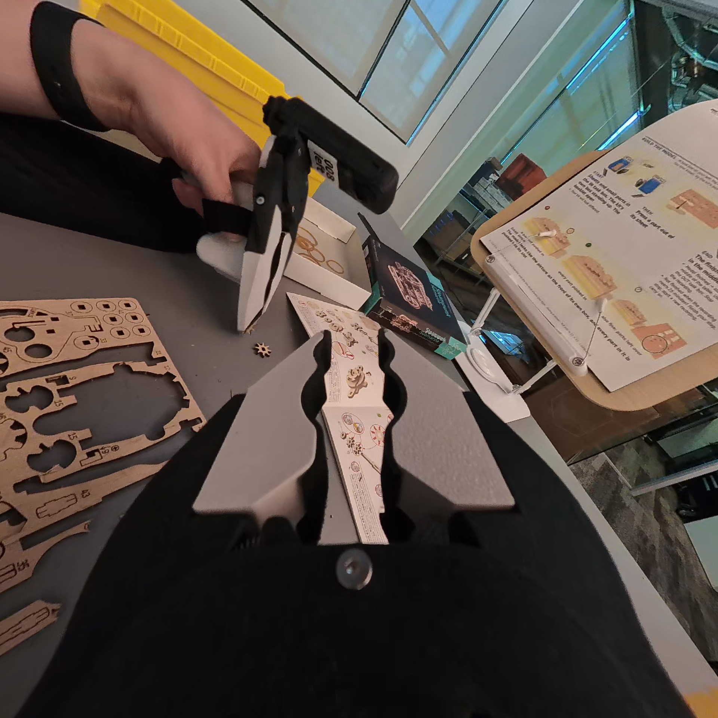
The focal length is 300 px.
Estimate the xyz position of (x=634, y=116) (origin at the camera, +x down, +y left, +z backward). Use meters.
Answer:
(-3.291, -3.727, -4.082)

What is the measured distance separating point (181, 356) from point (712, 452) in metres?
5.96

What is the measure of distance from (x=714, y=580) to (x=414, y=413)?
15.174ft

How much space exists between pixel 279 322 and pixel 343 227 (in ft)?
0.90

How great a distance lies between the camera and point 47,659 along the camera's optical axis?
112mm

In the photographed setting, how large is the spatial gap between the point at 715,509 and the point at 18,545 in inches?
211.70

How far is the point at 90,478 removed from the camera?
0.15m

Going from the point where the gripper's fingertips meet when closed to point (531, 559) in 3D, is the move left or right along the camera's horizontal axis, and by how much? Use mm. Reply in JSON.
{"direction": "right", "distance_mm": 33}

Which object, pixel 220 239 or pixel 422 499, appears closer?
pixel 422 499

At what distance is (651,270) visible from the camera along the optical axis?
0.37 m

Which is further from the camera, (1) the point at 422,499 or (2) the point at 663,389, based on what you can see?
(2) the point at 663,389

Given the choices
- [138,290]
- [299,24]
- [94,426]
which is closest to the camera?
[94,426]

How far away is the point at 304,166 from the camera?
10.34 inches

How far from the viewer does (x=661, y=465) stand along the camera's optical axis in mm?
4255

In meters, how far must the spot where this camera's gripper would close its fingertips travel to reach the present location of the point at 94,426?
0.15

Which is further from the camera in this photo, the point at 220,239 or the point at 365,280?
the point at 365,280

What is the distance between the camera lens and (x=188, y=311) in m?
0.24

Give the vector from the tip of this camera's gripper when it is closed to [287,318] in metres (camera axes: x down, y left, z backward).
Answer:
(-0.029, 0.073, -0.159)

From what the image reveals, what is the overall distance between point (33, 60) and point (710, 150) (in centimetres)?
67.8

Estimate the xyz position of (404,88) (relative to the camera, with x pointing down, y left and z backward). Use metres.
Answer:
(-2.446, -0.408, -2.727)

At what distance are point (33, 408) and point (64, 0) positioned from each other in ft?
9.27

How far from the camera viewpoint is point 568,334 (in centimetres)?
39.2

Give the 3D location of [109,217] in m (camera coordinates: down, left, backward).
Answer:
(-0.110, 0.194, -0.234)

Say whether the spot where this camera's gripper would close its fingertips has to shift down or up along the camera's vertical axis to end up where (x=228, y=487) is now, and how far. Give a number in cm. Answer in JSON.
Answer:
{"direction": "down", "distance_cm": 4.2}

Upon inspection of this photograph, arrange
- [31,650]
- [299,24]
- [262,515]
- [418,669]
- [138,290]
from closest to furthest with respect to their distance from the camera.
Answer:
[418,669] → [262,515] → [31,650] → [138,290] → [299,24]

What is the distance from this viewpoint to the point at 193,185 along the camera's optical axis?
24.7 centimetres

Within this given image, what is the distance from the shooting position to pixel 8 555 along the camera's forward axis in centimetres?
11.9
